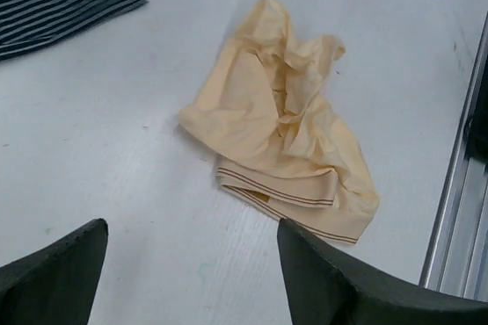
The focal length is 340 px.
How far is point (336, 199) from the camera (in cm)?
34.0
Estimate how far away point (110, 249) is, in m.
0.317
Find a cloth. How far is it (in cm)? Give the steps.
Pixel: (291, 158)
Opposite edges: (212, 72), (366, 164)
Apparent span = √((366 − 212)² + (164 − 72)²) = 179 px
Physical span ≈ 18.7 cm
Distance = focal length × physical span / apparent span = 340 × 18.7 / 179 = 35.5 cm
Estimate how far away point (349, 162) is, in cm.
35.4
